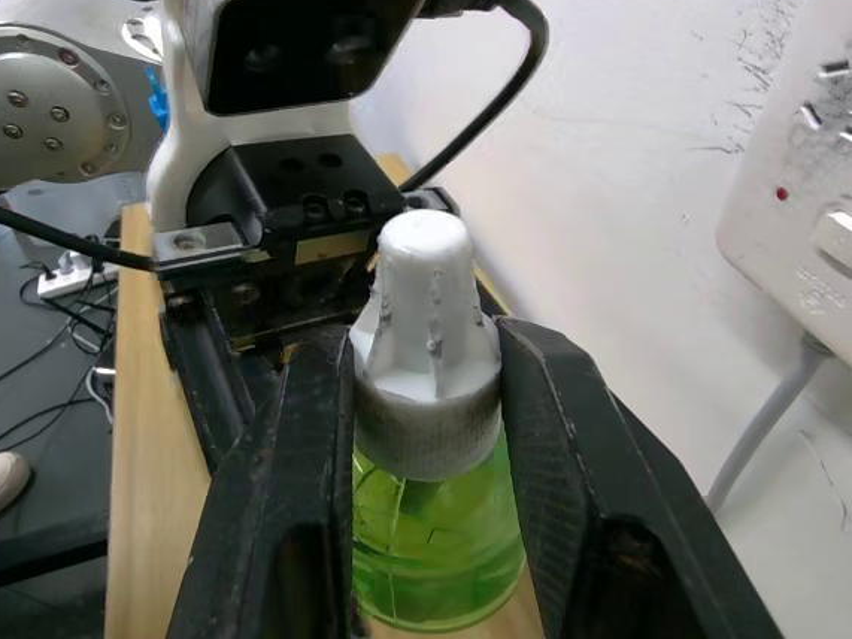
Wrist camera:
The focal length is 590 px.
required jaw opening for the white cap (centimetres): 2.2
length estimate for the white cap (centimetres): 4.2
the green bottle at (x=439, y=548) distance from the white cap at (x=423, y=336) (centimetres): 4.4
